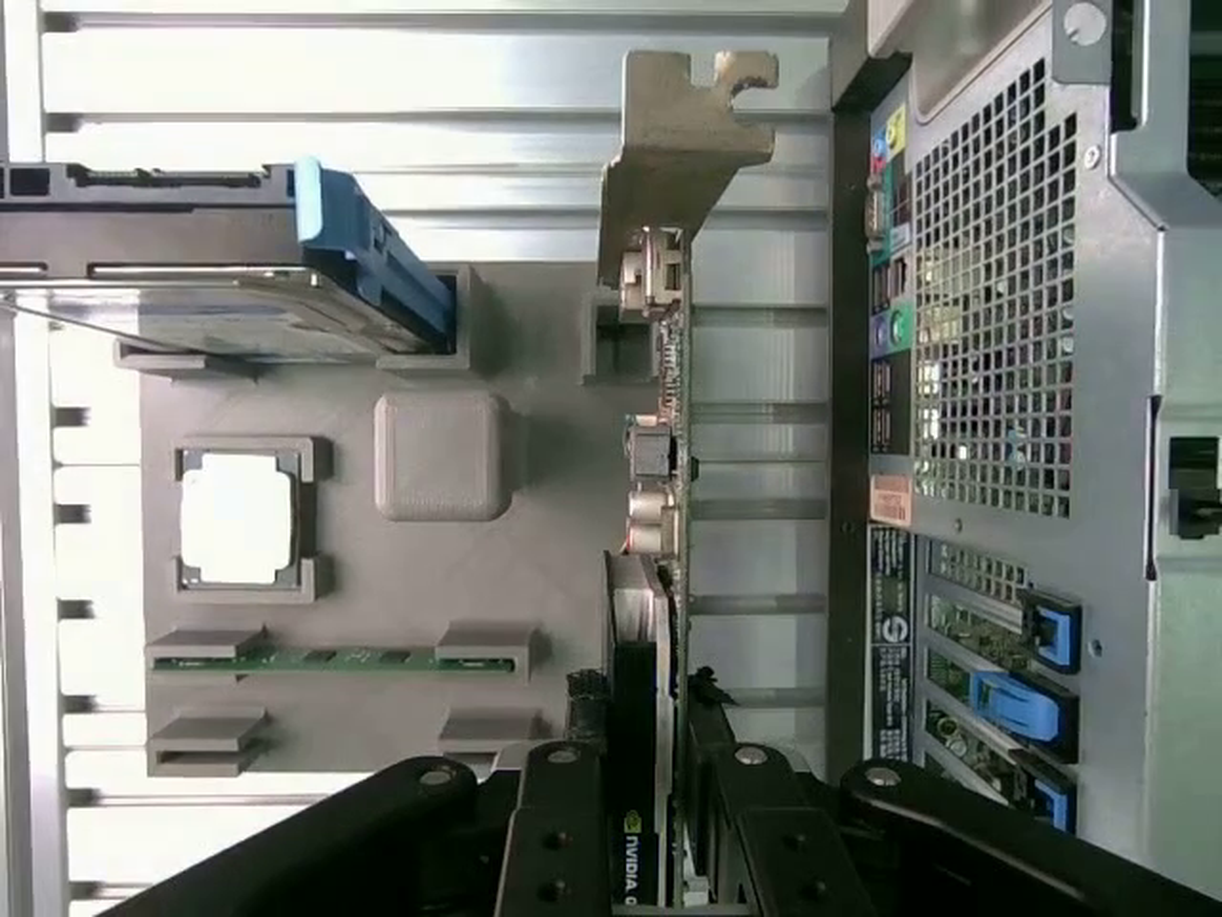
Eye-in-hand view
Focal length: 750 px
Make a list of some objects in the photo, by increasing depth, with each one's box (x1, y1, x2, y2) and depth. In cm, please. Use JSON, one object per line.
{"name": "green RAM stick", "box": [153, 646, 516, 674], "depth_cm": 28.9}
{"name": "gray plastic component tray", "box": [139, 264, 657, 772], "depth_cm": 31.0}

